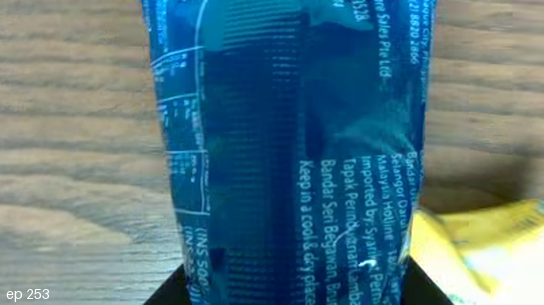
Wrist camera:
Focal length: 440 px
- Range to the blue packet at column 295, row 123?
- About 6.1 centimeters
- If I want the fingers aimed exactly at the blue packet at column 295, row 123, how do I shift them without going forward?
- Right: 0.1 centimeters, up: 4.2 centimeters
